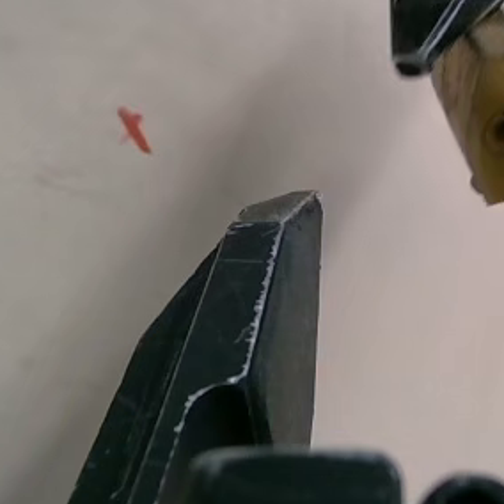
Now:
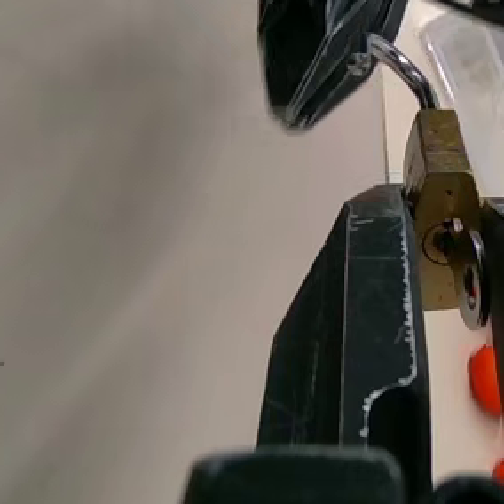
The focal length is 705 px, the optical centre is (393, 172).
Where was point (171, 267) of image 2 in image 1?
[328, 249]
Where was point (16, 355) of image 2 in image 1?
hidden
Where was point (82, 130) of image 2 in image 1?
[236, 110]
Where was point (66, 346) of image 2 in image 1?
hidden
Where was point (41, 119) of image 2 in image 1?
[198, 99]
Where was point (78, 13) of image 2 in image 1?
out of view
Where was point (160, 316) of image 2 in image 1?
[321, 300]
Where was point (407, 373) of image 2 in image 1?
on the gripper
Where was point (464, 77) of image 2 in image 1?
out of view
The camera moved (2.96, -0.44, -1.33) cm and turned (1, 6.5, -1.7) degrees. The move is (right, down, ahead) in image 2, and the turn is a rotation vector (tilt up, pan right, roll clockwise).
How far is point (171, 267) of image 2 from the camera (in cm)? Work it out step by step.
Same point in image 1: (328, 249)
Lens distortion: small
With the camera's turn undone = (328, 249) rotated by (-1, -6.5, 1.7) degrees = (243, 260)
Parallax in x = 243 − 171 = 72 px
Pixels from centre = 243 − 393 = -150 px
Depth = (focal length × move right − pixels from centre × move ahead) ÷ parallax = (705 × 2.96 − (-150) × (-1.33)) ÷ 72 = (2086.8 − 199.5) ÷ 72 = 1887.3 ÷ 72 = 26.2 cm
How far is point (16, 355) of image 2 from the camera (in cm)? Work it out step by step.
Same point in image 1: hidden, so can't triangulate
Depth ≈ 20.1 cm
